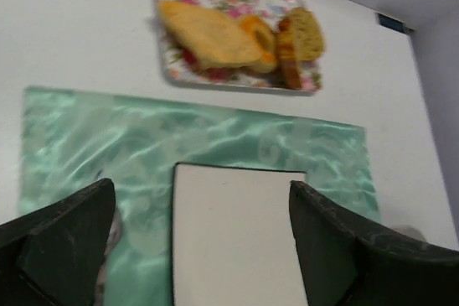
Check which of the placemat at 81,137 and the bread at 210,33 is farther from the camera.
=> That would be the bread.
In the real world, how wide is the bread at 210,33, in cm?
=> About 7.4 cm.
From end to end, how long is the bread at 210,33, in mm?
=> Roughly 121 mm.
